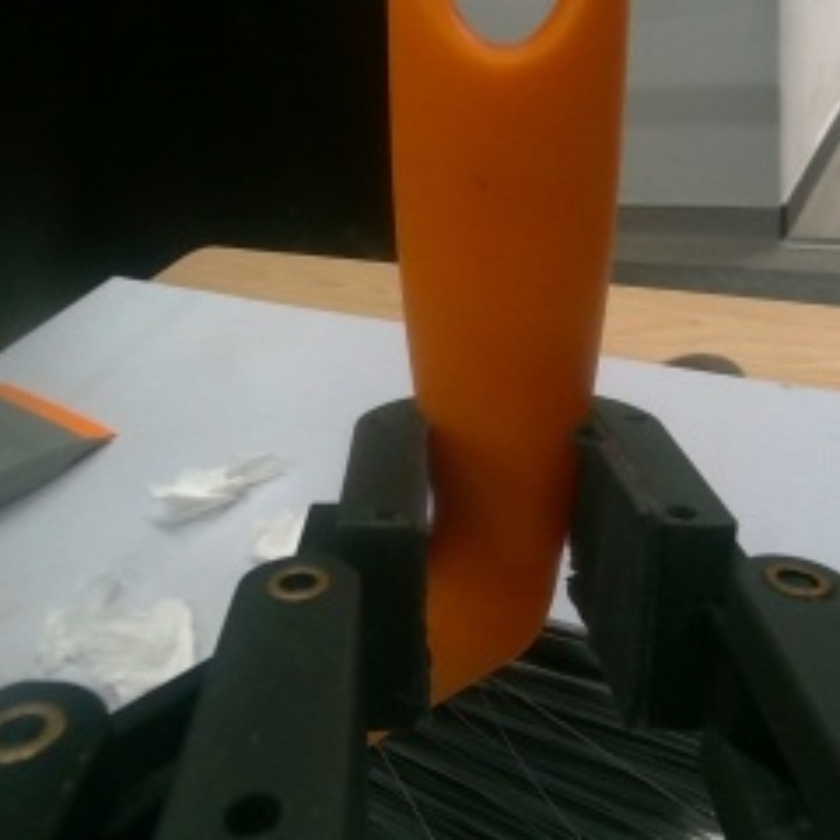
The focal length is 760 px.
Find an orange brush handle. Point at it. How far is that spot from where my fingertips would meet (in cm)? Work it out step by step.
Where the fingertips would meet: pixel (492, 463), depth ~ 11.2 cm
Orange brush handle: pixel (509, 120), depth ~ 7.7 cm
Forward = object depth - fingertip depth = 7.7 - 11.2 = -3.5 cm
Right of the fingertips ~ -0.1 cm
Down from the fingertips ~ -3.7 cm
Distance = sqrt(forward**2 + right**2 + down**2) = sqrt((-3.5)**2 + (-0.1)**2 + (-3.7)**2) = 5.1 cm
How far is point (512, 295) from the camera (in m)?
0.09
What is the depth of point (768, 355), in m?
0.41
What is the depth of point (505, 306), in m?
0.09
